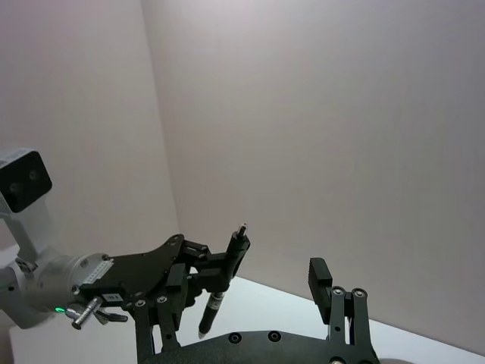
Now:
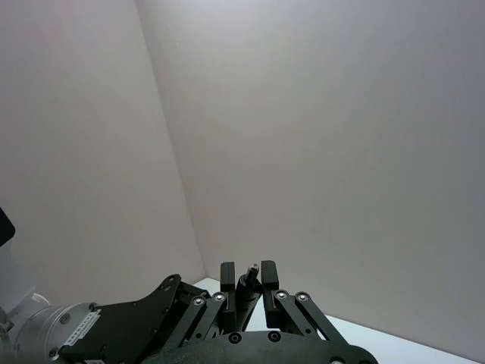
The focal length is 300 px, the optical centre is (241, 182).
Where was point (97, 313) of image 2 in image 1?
[110, 261]
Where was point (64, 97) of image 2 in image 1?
[66, 73]
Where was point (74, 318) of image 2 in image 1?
[91, 264]
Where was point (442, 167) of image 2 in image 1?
[401, 169]
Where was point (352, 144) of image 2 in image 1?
[330, 144]
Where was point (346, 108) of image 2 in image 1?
[328, 111]
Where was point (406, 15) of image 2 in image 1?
[384, 38]
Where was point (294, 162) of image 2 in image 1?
[278, 155]
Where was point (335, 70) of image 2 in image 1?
[321, 77]
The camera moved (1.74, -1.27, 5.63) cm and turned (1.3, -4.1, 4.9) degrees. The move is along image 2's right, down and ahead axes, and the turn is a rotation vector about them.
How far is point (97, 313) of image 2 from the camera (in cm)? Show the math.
Same point in image 1: (110, 261)
Lens distortion: small
Without the rotation = (110, 261) rotated by (-1.3, 4.1, -4.9) degrees = (141, 276)
Shift in x = 141 − 97 = 44 px
Pixels from centre = 141 − 241 = -100 px
Depth = (focal length × move right − pixels from centre × move ahead) / shift = (300 × 1.74 − (-100) × 5.63) / 44 = (522 − (-563)) / 44 = 1085 / 44 = 24.7 cm
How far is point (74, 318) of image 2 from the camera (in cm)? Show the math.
Same point in image 1: (91, 264)
Lens distortion: small
Without the rotation = (91, 264) rotated by (-1.3, 4.1, -4.9) degrees = (124, 280)
Shift in x = 124 − 74 = 50 px
Pixels from centre = 124 − 241 = -117 px
Depth = (focal length × move right − pixels from centre × move ahead) / shift = (300 × 1.74 − (-117) × 5.63) / 50 = (522 − (-658.71)) / 50 = 1180.71 / 50 = 23.6 cm
